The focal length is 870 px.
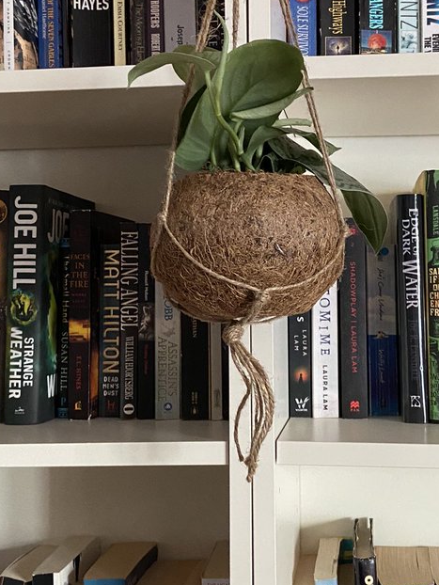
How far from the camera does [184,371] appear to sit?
0.97 meters

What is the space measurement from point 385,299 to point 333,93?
26cm

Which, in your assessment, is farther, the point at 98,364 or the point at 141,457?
the point at 98,364

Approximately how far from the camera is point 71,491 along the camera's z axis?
1132mm

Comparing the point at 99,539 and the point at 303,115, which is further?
the point at 99,539

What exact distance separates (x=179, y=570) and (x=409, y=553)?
274 millimetres

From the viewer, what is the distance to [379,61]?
0.77 metres

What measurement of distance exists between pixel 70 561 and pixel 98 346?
0.24 meters

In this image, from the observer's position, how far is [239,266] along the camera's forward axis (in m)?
0.57

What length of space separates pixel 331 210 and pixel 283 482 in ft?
1.03

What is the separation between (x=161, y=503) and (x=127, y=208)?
378mm

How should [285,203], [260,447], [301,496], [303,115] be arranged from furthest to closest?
[301,496] > [303,115] > [260,447] > [285,203]

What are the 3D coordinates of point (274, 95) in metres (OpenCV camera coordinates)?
(0.04, -0.14, 0.60)

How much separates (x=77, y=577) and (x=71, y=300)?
1.03ft

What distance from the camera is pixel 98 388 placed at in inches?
39.3

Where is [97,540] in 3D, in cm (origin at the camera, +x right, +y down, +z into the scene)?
(-15, 31, 110)

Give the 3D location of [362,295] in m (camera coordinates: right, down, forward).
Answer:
(0.16, 0.00, 0.96)

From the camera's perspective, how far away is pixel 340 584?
98 cm

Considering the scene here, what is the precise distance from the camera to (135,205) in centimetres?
112

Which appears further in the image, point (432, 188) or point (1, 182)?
point (1, 182)

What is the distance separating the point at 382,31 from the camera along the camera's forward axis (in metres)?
0.91

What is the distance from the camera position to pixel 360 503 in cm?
108

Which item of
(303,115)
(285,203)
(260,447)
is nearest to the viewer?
(285,203)
